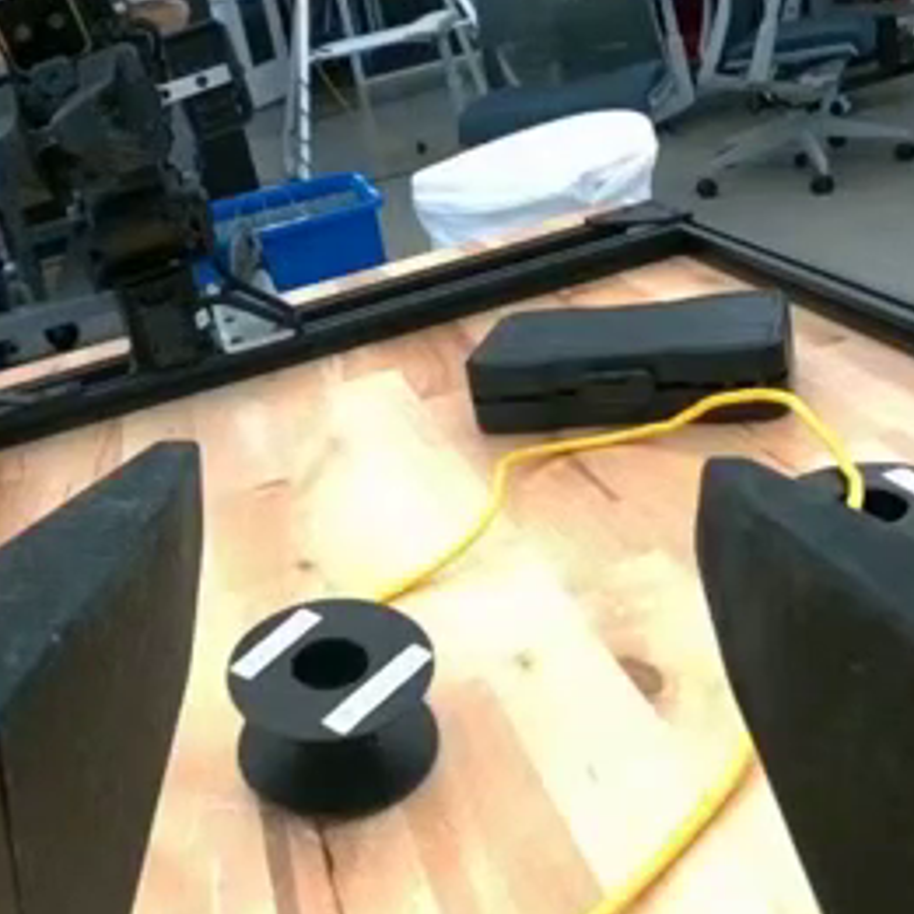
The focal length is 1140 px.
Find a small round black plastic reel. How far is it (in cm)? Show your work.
Position in the image: (334, 660)
Edges: (332, 600), (332, 814)
Size in pixels = 814 − 600 = 214 px
Real size ≈ 6.9 cm
Distance from the camera = focal length × real size ÷ size in pixels = 1140 × 6.9 ÷ 214 = 36.8 cm
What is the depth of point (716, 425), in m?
0.545
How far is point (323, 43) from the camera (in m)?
4.943
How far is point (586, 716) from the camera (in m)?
0.373
